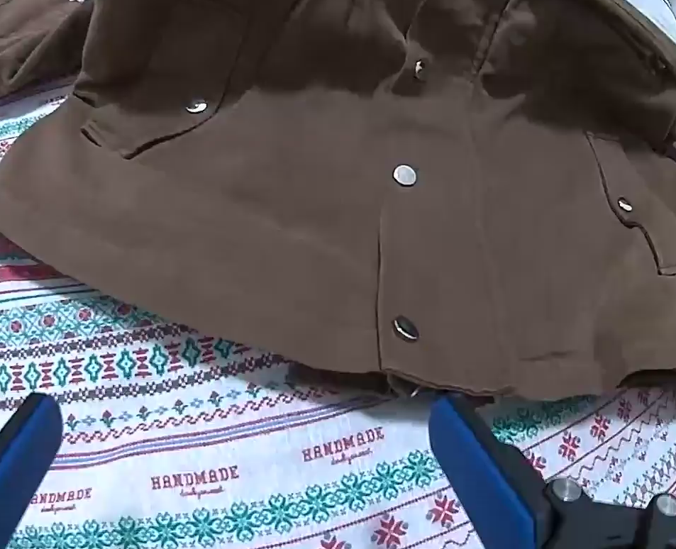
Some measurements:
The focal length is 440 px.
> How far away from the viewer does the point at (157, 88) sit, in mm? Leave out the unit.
270
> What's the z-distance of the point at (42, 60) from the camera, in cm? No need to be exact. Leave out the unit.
27
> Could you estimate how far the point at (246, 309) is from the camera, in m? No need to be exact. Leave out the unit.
0.21
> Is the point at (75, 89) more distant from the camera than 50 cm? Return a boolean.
False
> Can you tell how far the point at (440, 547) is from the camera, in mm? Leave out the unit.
175
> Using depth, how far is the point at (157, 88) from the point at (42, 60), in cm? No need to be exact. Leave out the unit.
13
